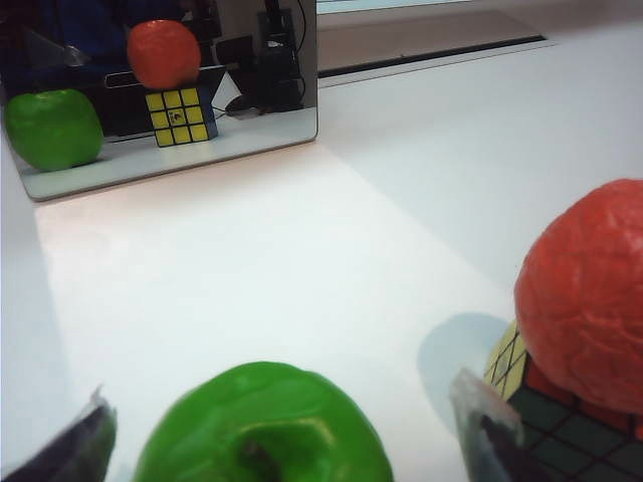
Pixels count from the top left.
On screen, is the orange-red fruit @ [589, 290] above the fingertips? Yes.
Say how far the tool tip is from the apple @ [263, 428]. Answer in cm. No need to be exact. 3 centimeters.
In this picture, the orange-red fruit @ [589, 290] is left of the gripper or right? Right.
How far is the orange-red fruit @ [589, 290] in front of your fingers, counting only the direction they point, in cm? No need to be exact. 4 centimeters.
